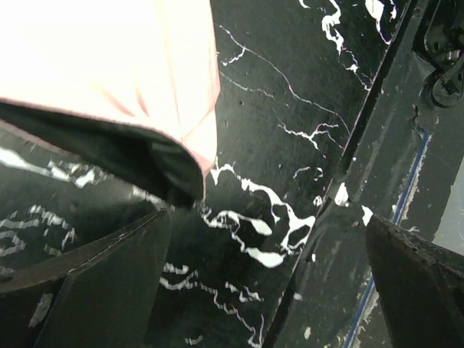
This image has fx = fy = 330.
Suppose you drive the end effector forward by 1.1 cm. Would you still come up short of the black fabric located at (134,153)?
yes
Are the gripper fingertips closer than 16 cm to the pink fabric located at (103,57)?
yes
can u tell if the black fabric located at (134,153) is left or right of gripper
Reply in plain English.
Easy: left.
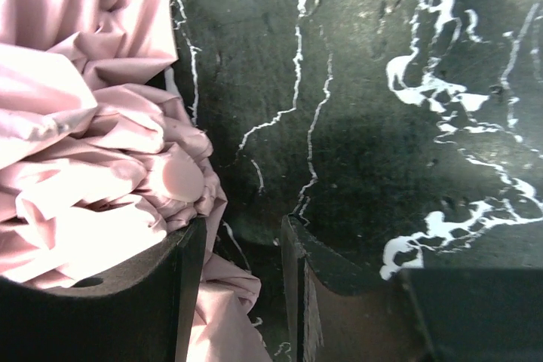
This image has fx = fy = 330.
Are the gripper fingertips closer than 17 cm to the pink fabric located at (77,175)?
yes
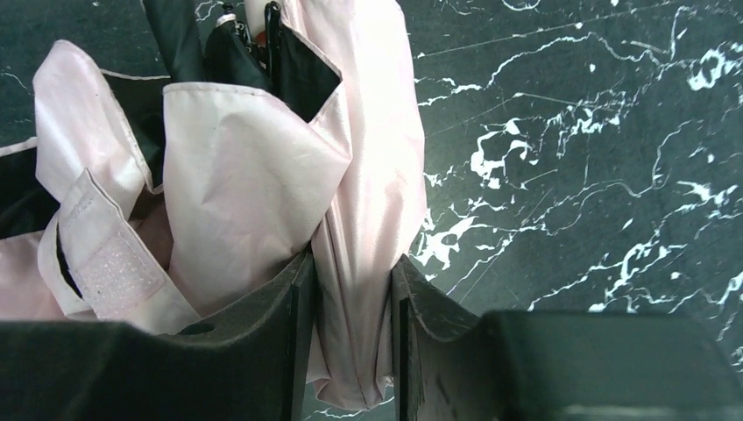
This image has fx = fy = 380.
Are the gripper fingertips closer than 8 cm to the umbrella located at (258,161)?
yes
